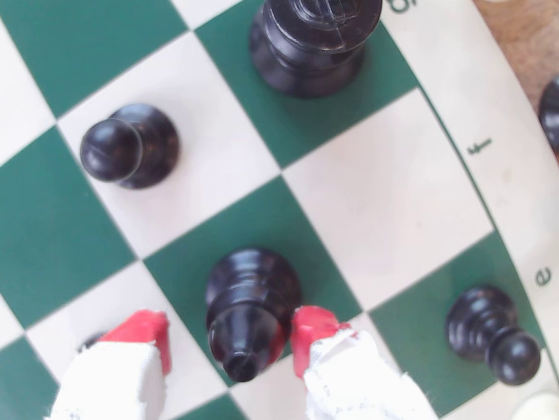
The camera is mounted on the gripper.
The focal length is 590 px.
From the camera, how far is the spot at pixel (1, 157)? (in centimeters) ~12.6 cm
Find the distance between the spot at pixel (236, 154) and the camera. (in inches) ~5.0 in
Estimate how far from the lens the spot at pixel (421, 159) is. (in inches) ~5.0 in
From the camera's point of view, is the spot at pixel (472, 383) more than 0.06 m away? yes
